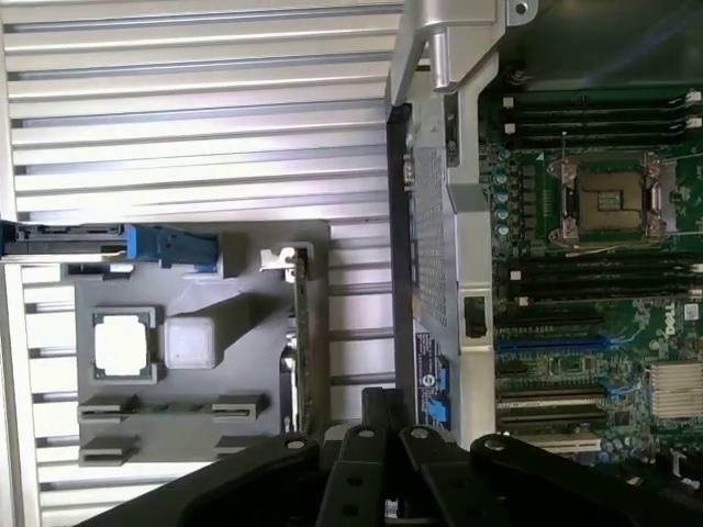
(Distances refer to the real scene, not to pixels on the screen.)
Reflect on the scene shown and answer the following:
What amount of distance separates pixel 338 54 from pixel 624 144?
0.813ft

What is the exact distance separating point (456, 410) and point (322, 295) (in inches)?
7.22

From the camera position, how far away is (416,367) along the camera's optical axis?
36.1 cm

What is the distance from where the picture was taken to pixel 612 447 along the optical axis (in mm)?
353

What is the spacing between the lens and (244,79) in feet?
1.211

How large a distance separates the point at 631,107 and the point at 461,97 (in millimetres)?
221

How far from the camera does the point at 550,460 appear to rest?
9.4 centimetres

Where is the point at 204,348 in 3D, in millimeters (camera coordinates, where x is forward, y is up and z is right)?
(230, -43, -78)

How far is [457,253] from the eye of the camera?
0.666 ft

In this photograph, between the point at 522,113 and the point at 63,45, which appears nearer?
the point at 522,113

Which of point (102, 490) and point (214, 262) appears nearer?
point (214, 262)

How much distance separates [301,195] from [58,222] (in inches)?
8.44

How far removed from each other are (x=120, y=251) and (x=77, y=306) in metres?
0.196

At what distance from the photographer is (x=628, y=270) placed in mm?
350

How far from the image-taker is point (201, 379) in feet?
1.217

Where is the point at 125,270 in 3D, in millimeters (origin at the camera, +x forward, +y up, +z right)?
(366, -2, -192)

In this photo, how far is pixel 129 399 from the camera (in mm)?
362

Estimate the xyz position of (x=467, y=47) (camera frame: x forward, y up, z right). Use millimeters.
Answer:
(203, 104, 55)

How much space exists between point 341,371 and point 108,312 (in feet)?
0.664

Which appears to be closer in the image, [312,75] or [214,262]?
[214,262]

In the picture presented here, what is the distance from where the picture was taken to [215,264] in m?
0.335
